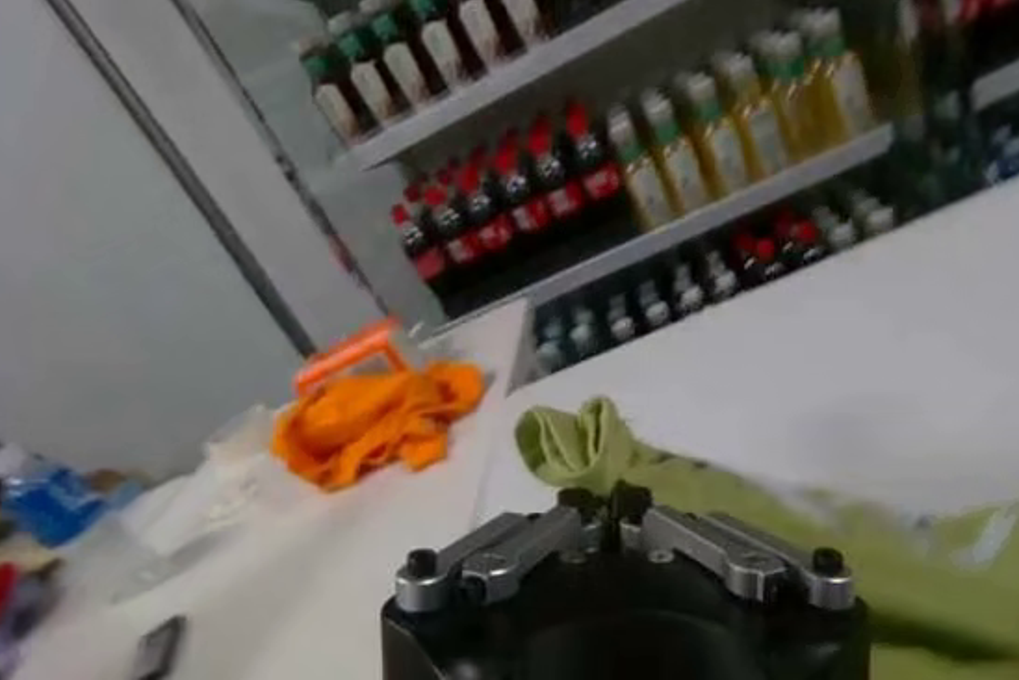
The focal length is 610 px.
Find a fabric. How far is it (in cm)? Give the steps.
Location: (370, 420)
Edge pixels: (273, 449), (479, 398)
Apparent size = √((479 - 273)² + (449 - 398)²) = 212 px
Real size ≈ 24.2 cm
Distance = focal length × real size / apparent size = 610 × 24.2 / 212 = 69.6 cm
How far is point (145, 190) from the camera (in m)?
1.510
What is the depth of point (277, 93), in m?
1.203
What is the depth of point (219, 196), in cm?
150.7
